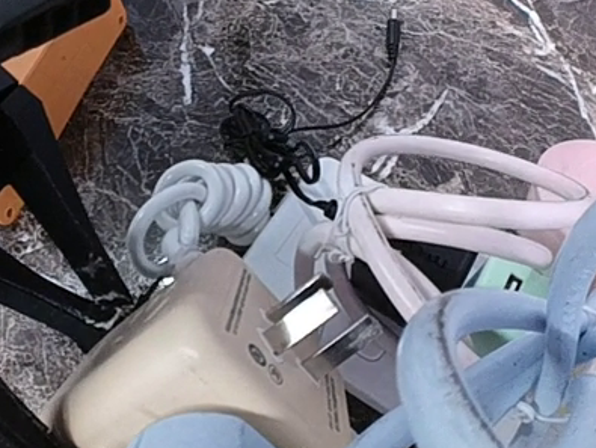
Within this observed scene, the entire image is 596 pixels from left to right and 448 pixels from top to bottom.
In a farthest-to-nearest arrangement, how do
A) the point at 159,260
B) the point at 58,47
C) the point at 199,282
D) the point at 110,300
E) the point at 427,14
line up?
the point at 427,14, the point at 58,47, the point at 159,260, the point at 110,300, the point at 199,282

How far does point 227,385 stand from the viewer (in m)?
0.092

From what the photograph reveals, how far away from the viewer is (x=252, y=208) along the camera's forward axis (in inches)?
8.29

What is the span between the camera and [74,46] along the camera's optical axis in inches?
10.40

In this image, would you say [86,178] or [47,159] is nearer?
[47,159]

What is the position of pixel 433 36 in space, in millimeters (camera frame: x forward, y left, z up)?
(292, -84, 111)

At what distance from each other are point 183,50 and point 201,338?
245mm

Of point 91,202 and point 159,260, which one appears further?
point 91,202

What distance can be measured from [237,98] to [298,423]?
21.4cm

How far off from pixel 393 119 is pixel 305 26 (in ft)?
0.277

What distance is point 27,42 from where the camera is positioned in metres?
0.071

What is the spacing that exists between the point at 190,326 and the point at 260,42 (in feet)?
0.781

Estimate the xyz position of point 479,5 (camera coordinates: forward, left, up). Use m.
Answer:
(0.303, -0.121, 0.140)

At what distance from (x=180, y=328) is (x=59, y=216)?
6.1cm

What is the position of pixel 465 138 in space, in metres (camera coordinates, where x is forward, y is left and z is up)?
(0.262, -0.089, 0.045)

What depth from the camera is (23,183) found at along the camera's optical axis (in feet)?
0.413

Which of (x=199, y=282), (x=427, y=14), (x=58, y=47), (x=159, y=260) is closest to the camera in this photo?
(x=199, y=282)

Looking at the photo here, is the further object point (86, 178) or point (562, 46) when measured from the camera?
point (562, 46)

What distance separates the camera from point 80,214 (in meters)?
0.133

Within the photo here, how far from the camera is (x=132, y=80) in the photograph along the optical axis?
0.289 metres

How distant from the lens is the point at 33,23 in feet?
0.221

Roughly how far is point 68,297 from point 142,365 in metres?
0.070

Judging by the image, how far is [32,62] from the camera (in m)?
0.237
